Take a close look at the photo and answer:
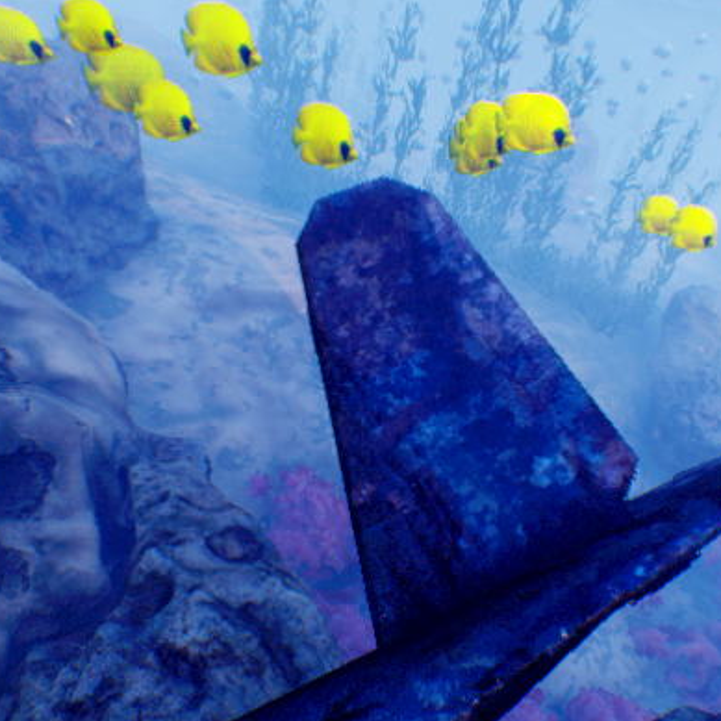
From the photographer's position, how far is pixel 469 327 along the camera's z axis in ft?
11.1

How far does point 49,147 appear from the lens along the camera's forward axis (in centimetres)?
973

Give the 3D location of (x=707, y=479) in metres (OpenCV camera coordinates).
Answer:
(2.07, 0.71, 3.31)

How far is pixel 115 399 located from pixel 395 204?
4.82 metres

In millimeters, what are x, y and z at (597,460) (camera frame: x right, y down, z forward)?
(1292, 543, 3069)

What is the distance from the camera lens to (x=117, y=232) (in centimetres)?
1066

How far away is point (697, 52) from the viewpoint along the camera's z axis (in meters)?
59.5

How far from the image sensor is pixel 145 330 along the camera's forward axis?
386 inches

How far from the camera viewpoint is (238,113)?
22656 mm

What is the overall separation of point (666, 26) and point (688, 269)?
36.9 m

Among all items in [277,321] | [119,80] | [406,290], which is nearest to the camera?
[406,290]

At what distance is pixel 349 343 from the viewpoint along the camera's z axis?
334 cm

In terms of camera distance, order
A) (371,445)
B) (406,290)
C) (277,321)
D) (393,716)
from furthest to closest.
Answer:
(277,321) > (406,290) > (371,445) > (393,716)

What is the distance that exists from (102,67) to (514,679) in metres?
5.71

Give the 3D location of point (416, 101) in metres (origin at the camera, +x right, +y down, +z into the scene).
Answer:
(1.66, -7.29, 16.92)

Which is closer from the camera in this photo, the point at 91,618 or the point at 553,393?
the point at 553,393

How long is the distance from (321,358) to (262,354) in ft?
24.3

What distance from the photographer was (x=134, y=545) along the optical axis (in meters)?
4.65

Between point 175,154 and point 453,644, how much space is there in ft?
64.9

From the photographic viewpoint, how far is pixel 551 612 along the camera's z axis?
2.34 meters

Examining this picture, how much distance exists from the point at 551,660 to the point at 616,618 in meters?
9.31

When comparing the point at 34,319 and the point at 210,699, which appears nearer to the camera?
the point at 210,699

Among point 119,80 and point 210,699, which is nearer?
point 210,699
